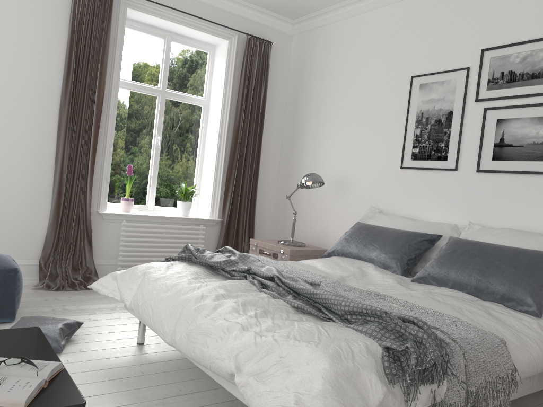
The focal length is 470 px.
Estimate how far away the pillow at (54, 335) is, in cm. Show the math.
Edge pixels: (11, 328), (82, 322)
Physical size ≈ 42.6 cm
Size in the image = √((82 - 11)² + (328 - 322)²) = 71 px
Depth = focal length × physical size / size in the image = 470 × 42.6 / 71 = 282.0 cm
